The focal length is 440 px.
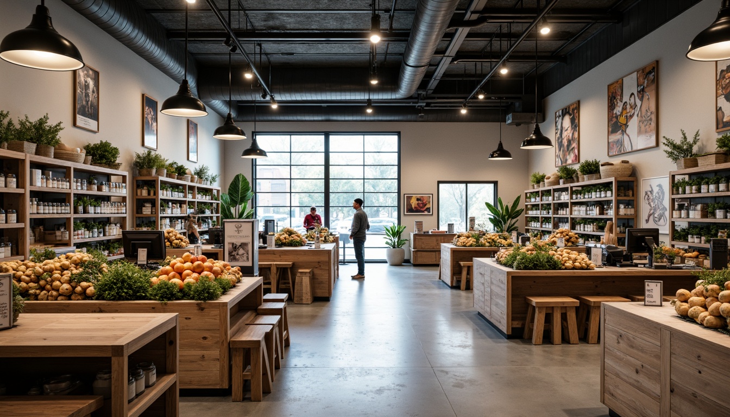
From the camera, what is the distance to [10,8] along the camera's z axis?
4.86 metres

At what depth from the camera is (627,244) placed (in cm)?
548

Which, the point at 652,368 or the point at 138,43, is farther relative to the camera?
the point at 138,43

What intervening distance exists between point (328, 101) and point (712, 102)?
8208 millimetres

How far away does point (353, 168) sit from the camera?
13.3 meters

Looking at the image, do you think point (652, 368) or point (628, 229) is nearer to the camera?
point (652, 368)

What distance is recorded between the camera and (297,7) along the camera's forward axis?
7.45 m

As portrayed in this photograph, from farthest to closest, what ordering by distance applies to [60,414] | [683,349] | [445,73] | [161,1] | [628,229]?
[445,73] → [161,1] → [628,229] → [683,349] → [60,414]

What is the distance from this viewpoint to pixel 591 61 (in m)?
9.07

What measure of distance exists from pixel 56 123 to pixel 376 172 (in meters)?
8.79

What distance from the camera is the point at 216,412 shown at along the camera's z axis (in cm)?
326

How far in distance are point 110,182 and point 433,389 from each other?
5.66m

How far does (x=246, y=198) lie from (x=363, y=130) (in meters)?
4.01

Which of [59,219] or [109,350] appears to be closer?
[109,350]

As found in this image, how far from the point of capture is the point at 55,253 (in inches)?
171

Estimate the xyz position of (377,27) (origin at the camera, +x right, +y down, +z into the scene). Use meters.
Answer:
(0.16, -2.36, 5.72)

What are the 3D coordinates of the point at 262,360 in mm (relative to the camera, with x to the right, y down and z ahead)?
(-833, 1229, 3553)

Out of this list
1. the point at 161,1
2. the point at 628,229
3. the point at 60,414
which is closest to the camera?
the point at 60,414

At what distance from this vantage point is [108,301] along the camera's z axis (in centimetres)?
330

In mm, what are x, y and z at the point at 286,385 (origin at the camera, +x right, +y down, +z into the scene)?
(-678, 1526, 3789)

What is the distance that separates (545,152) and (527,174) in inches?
57.4

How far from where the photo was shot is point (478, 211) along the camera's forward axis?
13352 mm

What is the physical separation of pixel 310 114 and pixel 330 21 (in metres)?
4.72
